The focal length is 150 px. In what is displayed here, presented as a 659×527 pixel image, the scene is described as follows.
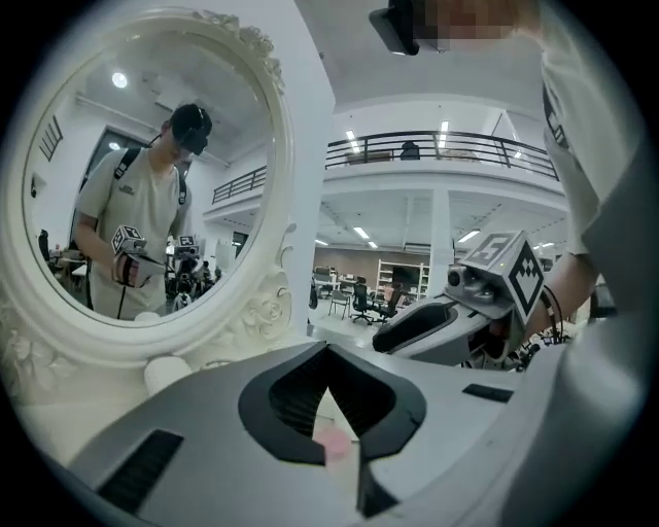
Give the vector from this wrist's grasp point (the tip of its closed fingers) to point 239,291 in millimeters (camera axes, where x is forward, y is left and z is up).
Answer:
(153, 176, 1)

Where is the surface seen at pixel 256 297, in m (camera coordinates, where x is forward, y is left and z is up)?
(0.314, 0.158, -0.075)

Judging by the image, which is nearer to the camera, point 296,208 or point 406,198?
point 296,208

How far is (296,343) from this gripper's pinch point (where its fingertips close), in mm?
341

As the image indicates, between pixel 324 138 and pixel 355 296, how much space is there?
11.732 ft

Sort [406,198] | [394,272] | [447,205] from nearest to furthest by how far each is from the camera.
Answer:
[447,205], [406,198], [394,272]

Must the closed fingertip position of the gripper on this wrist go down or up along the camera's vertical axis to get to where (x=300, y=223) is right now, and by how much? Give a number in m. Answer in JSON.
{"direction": "up", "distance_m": 0.176}

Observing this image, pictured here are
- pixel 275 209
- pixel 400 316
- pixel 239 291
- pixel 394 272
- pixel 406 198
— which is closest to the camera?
pixel 400 316

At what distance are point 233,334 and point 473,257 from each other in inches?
16.14

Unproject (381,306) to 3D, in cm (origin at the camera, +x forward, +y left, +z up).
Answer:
(355.0, -124.0, -102.9)

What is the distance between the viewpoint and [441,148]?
81.76 inches

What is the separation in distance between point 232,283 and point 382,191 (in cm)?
265.9

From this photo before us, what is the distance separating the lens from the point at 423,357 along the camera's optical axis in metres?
0.113

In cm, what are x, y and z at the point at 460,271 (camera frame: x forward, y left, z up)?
(14.6, -14.9, -0.9)

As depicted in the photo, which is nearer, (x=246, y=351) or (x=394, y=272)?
(x=246, y=351)

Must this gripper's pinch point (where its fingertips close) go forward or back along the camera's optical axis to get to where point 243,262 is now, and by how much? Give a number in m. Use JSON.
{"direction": "forward", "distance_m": 0.185}

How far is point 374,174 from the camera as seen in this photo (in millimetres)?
2304

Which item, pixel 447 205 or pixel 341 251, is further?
pixel 341 251

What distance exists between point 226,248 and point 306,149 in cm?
502.3

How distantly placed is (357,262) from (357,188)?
328.9 centimetres

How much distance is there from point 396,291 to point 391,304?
32.0 cm

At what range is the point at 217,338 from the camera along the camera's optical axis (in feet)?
0.763

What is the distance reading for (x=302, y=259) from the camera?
508 mm

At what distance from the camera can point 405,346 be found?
12.2cm

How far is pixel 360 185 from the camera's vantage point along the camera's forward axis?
241.1 cm

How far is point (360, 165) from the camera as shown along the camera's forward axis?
2.378 m

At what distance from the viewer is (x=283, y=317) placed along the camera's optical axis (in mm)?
397
